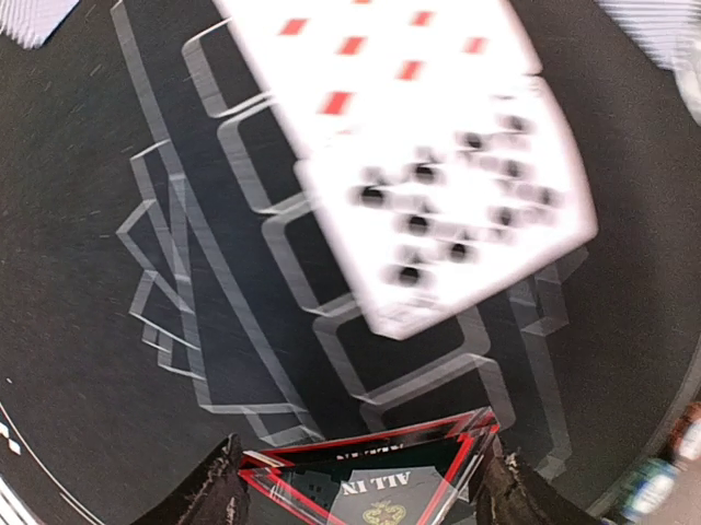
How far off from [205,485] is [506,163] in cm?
12.5

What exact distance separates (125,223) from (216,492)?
91 mm

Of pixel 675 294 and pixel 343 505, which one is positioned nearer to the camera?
pixel 343 505

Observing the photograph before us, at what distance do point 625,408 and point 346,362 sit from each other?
0.136 m

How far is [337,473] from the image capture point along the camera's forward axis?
8.6 centimetres

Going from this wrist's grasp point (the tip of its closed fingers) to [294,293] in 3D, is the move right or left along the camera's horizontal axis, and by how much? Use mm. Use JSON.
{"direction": "left", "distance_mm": 21}

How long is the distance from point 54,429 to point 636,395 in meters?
0.272

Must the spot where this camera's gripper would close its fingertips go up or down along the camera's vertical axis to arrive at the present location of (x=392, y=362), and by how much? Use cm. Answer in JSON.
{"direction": "up", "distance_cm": 2.0}

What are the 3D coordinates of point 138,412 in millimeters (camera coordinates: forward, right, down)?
(119, -84, 60)

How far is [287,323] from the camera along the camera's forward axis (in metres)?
0.118

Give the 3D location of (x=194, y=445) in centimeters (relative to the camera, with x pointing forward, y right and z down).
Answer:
(12.2, -6.2, 7.2)

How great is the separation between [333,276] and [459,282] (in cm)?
4.1

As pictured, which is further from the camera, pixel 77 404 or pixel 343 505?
pixel 77 404

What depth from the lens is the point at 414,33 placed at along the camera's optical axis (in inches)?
4.22

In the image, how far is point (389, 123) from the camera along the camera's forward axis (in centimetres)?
11.1

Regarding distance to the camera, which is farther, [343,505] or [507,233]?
[507,233]

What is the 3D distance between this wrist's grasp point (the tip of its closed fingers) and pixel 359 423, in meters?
0.033

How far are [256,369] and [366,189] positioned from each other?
0.228 feet

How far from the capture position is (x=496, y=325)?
0.123 m

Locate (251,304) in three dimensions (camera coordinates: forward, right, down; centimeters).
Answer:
(11.7, -3.4, 1.5)

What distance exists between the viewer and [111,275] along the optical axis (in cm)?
11.2

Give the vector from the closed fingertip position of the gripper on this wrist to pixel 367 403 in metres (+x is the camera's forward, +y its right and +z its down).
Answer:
(0.031, 0.002, -0.004)

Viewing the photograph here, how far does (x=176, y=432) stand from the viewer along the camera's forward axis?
4.76 inches

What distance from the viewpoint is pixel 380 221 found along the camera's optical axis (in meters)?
0.113

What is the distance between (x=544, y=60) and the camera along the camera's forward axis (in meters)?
0.112
